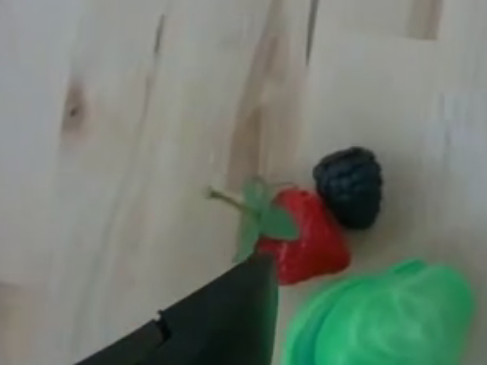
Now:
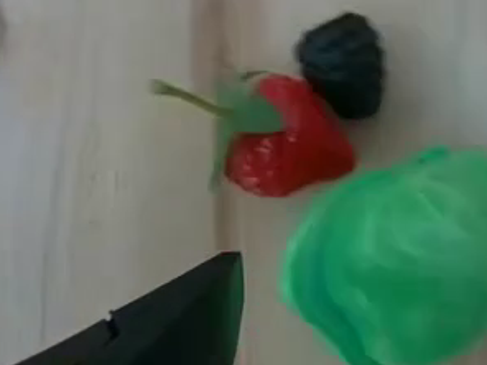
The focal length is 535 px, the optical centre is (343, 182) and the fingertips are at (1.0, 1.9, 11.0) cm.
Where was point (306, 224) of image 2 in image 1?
[306, 311]
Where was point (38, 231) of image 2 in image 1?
[81, 281]
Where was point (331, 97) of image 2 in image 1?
[337, 212]
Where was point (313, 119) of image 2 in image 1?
[321, 229]
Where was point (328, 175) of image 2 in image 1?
[328, 271]
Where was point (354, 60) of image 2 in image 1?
[358, 187]
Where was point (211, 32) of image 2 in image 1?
[248, 141]
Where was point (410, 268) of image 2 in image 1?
[381, 358]
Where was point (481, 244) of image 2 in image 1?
[437, 348]
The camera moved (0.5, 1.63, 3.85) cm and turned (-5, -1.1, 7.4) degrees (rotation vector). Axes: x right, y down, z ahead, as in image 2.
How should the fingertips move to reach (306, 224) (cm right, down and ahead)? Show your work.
Match in image 1: (306, 311)
Lens distortion: small
With the camera's turn undone = (306, 311) rotated by (5, 1.1, -7.4) degrees = (330, 265)
Disparity in y = 265 - 224 = 41 px
Pixels from centre = 265 - 182 = 83 px
Depth = (focal length * move down - pixels from centre * move ahead) / disparity = (535 * 1.63 - 83 * 3.85) / 41 = (872.05 - 319.55) / 41 = 552.5 / 41 = 13.5 cm
Right of the camera = (x - centre x) * depth / focal length = (306 - 343) * 13.5 / 535 = -0.9 cm
Down from the camera = (y - centre y) * depth / focal length = (224 - 182) * 13.5 / 535 = 1.1 cm
Offset = (right, down, depth) - fingertips = (-0.9, 1.1, 13.5) - (1.0, 1.9, 11.0) = (-1.9, -0.8, 2.5) cm
Between the fingers? no
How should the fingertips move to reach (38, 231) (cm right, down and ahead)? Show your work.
Match in image 1: (81, 281)
Lens distortion: small
With the camera's turn undone = (81, 281) rotated by (5, 1.1, -7.4) degrees = (109, 264)
Disparity in x = 109 - 38 = 71 px
Pixels from centre = 109 - 343 = -234 px
Depth = (focal length * move right - pixels from centre * move ahead) / disparity = (535 * 0.5 - (-234) * 3.85) / 71 = (267.5 - (-900.9)) / 71 = 1168.4 / 71 = 16.5 cm
Right of the camera = (x - centre x) * depth / focal length = (38 - 343) * 16.5 / 535 = -9.4 cm
Down from the camera = (y - centre y) * depth / focal length = (231 - 182) * 16.5 / 535 = 1.5 cm
Offset = (right, down, depth) - fingertips = (-9.4, 1.5, 16.5) - (1.0, 1.9, 11.0) = (-10.4, -0.4, 5.5) cm
Between the fingers? no
